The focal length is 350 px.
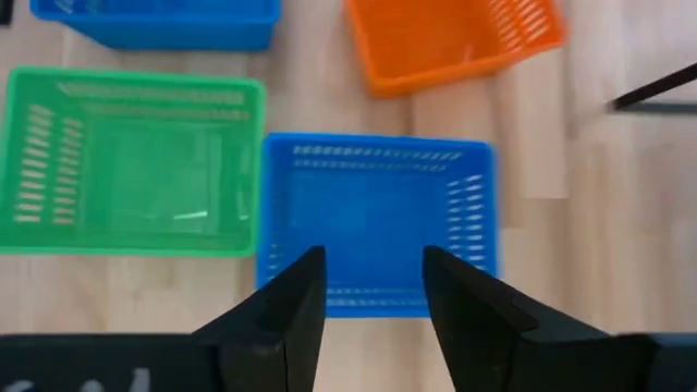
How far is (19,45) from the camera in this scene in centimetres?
26.2

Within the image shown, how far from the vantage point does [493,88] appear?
29.5cm

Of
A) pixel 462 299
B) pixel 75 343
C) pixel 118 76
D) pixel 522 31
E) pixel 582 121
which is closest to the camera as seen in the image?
pixel 75 343

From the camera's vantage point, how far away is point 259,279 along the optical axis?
20.8 cm

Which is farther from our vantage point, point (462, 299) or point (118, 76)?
point (118, 76)

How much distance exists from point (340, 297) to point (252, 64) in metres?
0.19

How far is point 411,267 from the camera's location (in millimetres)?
271

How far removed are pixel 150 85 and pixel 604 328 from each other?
37.8 cm

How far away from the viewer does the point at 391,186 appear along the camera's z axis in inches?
10.89

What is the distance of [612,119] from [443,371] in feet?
0.84

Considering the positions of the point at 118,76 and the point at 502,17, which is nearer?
the point at 118,76

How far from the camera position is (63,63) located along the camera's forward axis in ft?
0.86

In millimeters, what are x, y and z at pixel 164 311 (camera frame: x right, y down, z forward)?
(-131, 81, 251)

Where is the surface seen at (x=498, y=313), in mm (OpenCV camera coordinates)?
(28, 21, 66)

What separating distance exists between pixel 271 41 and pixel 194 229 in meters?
0.16

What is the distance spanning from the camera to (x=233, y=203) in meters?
0.26

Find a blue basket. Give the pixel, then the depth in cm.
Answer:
(375,222), 27.2 cm

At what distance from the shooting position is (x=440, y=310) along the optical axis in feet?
0.30
